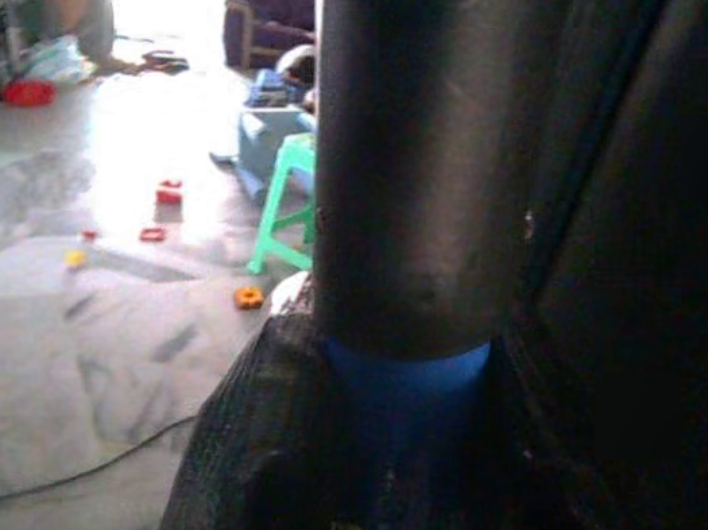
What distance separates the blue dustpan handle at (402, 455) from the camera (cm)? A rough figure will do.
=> 7cm
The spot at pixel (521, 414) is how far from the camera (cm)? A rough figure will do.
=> 6cm
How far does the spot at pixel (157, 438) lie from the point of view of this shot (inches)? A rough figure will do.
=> 40in
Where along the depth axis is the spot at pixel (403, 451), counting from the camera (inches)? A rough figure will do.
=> 3in
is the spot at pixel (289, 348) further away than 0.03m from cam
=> yep
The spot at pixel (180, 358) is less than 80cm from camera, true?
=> nope
